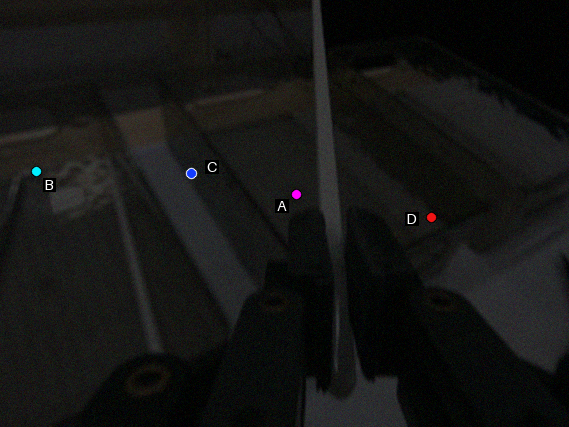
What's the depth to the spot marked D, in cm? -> 31.6 centimetres from the camera.
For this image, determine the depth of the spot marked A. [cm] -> About 36.0 centimetres from the camera.
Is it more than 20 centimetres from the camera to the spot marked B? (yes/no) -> Yes
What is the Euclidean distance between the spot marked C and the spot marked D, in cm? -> Approximately 20.9 centimetres.
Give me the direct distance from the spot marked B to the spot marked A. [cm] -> Estimated: 23.0 centimetres.
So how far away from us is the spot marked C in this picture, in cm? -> The camera is 34.2 centimetres from the spot marked C.
